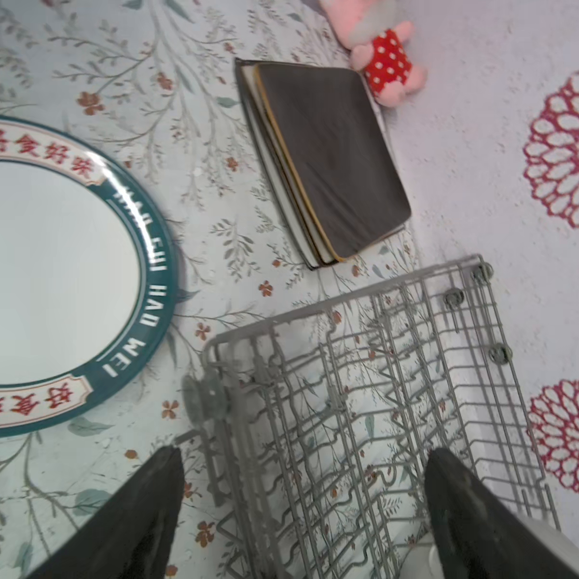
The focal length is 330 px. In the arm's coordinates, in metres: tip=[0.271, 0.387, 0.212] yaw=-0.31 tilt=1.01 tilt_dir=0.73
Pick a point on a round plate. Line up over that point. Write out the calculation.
Round plate: pixel (10, 264)
Going straight down, the gripper lands at: (133, 431)
Gap right in the picture ≈ -0.089 m
Gap up in the picture ≈ 0.094 m
Picture right, in the arm's axes = (cos(yaw), sin(yaw)) = (cos(-0.31), sin(-0.31)) = (0.952, -0.305)
Picture up, in the arm's axes = (-sin(yaw), cos(yaw)) = (0.305, 0.952)
Move = gap right × picture right + gap up × picture up = -0.089 × (0.952, -0.305) + 0.094 × (0.305, 0.952) = (-0.056, 0.117) m
New position = tip + move = (0.271, 0.387) + (-0.056, 0.117) = (0.215, 0.504) m
Distance to move = √((-0.056)² + 0.117²) = 0.130 m
Lined up before moving (within 0.02 m)? 0.130 ≥ 0.02, so no
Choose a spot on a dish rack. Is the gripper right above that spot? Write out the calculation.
Dish rack: pixel (374, 377)
Going straight down, the gripper lands at: (133, 431)
Gap right in the picture ≈ 0.273 m
Gap up in the picture ≈ 0.048 m
Picture right, in the arm's axes = (cos(yaw), sin(yaw)) = (cos(-0.31), sin(-0.31)) = (0.952, -0.305)
Picture up, in the arm's axes = (-sin(yaw), cos(yaw)) = (0.305, 0.952)
Move = gap right × picture right + gap up × picture up = 0.273 × (0.952, -0.305) + 0.048 × (0.305, 0.952) = (0.275, -0.038) m
New position = tip + move = (0.271, 0.387) + (0.275, -0.038) = (0.546, 0.349) m
Distance to move = √(0.275² + (-0.038)²) = 0.278 m
Lined up (within 0.02 m)? 0.278 ≥ 0.02, so no
